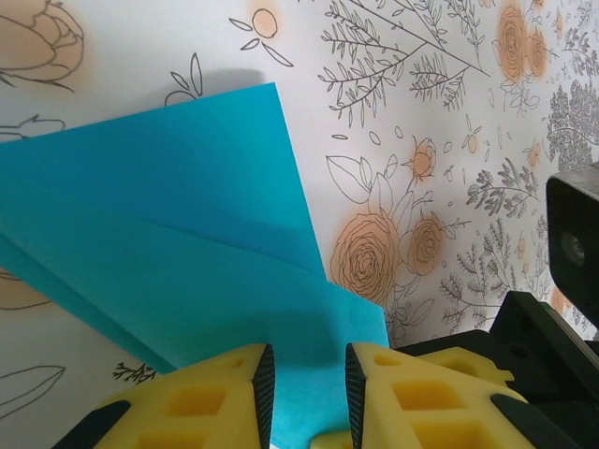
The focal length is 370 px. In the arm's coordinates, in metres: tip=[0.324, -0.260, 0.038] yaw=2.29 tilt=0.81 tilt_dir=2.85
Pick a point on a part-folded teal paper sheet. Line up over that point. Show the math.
Part-folded teal paper sheet: pixel (159, 222)
Going straight down, the gripper lands at: (298, 353)
Offset right in the picture: about -0.031 m
Offset up in the picture: about 0.036 m
Picture right, in the arm's axes = (cos(yaw), sin(yaw)) = (cos(2.29), sin(2.29)) = (-0.659, 0.752)
Picture up, in the arm's axes = (-sin(yaw), cos(yaw)) = (-0.752, -0.659)
Move = offset right * picture right + offset up * picture up = -0.031 * (-0.659, 0.752) + 0.036 * (-0.752, -0.659) = (-0.007, -0.047) m
Goal = tip + move = (0.324, -0.260) + (-0.007, -0.047) = (0.317, -0.307) m
Length of the move = sqrt((-0.007)^2 + (-0.047)^2) = 0.048 m
Already lined up (within 0.02 m)? 0.048 >= 0.02, so no
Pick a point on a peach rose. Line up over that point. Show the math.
Peach rose: pixel (365, 262)
Going straight down, the gripper lands at: (298, 353)
Offset right in the picture: about 0.048 m
Offset up in the picture: about 0.017 m
Picture right, in the arm's axes = (cos(yaw), sin(yaw)) = (cos(2.29), sin(2.29)) = (-0.659, 0.752)
Picture up, in the arm's axes = (-sin(yaw), cos(yaw)) = (-0.752, -0.659)
Move = offset right * picture right + offset up * picture up = 0.048 * (-0.659, 0.752) + 0.017 * (-0.752, -0.659) = (-0.044, 0.025) m
Goal = tip + move = (0.324, -0.260) + (-0.044, 0.025) = (0.280, -0.235) m
Length of the move = sqrt((-0.044)^2 + 0.025^2) = 0.051 m
Already lined up (within 0.02 m)? 0.051 >= 0.02, so no
